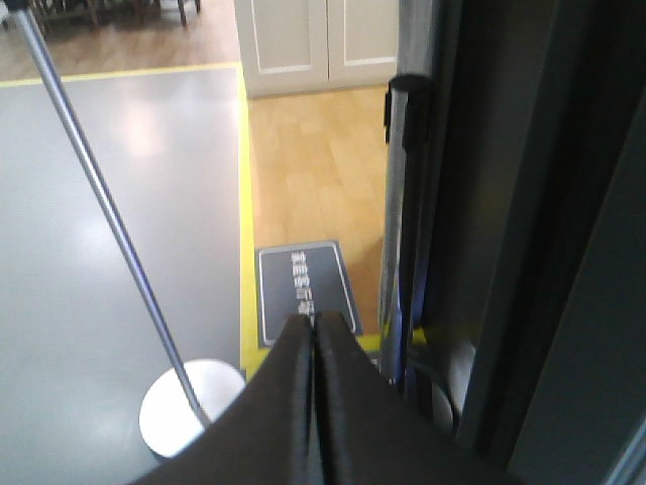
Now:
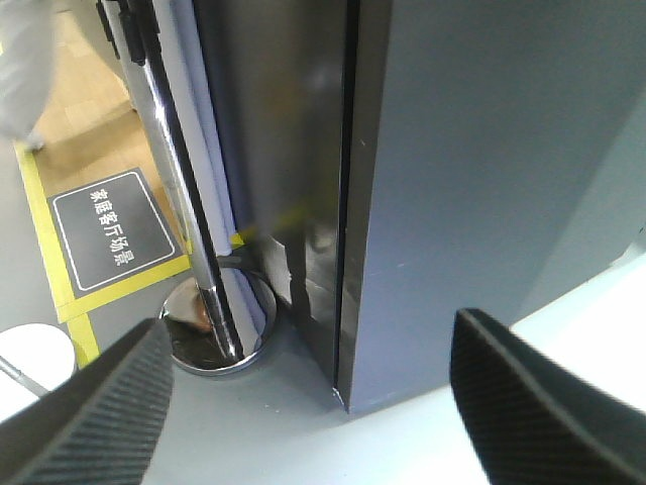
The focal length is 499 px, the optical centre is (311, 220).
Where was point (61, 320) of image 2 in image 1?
[242, 365]
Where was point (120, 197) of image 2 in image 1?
[316, 264]
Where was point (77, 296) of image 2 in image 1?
[260, 346]
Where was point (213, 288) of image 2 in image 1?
[394, 380]
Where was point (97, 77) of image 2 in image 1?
[318, 154]
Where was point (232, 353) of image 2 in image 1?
hidden
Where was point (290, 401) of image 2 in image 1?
out of view
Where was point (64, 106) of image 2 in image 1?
[285, 174]
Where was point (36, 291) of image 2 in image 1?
[228, 331]
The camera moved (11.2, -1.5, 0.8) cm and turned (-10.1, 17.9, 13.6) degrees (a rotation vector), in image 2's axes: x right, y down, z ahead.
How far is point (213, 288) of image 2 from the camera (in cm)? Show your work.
In image 1: (394, 380)
Lens distortion: small
With the camera's turn undone = (394, 380) rotated by (10.1, -17.9, -13.6) degrees = (261, 282)
Shift in x = 261 - 213 = 48 px
Pixels from centre = 261 - 311 = -50 px
Depth = (focal length · move right - pixels from centre · move ahead) / shift = (499 · 11.2 - (-50) · 0.8) / 48 = (5588.8 - (-40)) / 48 = 5628.8 / 48 = 117.3 cm
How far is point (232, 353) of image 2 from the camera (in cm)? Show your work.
In image 1: hidden, so can't triangulate
Depth by eye ≈ 122.4 cm
